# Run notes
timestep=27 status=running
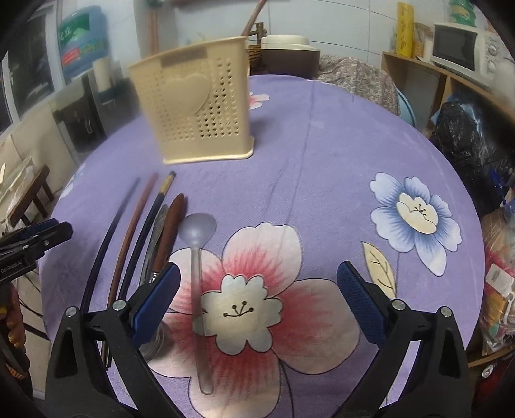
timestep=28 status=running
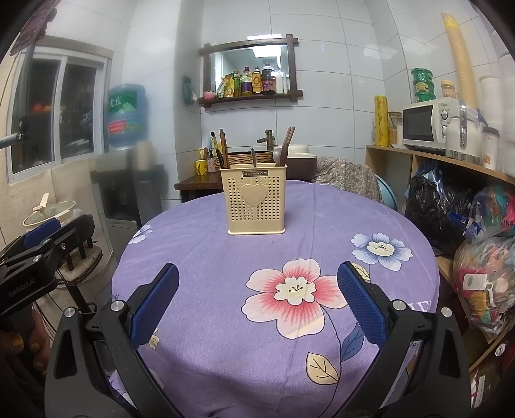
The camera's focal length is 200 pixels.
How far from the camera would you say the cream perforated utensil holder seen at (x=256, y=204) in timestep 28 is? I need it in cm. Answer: About 43.1 cm
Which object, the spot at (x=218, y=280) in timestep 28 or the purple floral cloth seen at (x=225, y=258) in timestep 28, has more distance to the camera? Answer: The purple floral cloth seen at (x=225, y=258) in timestep 28
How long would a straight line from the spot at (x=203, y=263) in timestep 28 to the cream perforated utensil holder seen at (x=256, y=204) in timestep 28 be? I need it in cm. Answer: About 17.2 cm
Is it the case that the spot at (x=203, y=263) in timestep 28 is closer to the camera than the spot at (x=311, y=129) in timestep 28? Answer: Yes
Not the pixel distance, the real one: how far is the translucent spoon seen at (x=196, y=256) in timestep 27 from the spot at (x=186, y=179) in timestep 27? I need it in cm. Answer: About 11.1 cm
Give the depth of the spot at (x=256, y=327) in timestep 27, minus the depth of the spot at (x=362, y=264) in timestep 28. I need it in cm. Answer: -19.3 cm
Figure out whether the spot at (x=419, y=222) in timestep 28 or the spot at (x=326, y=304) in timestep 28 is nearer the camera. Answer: The spot at (x=326, y=304) in timestep 28
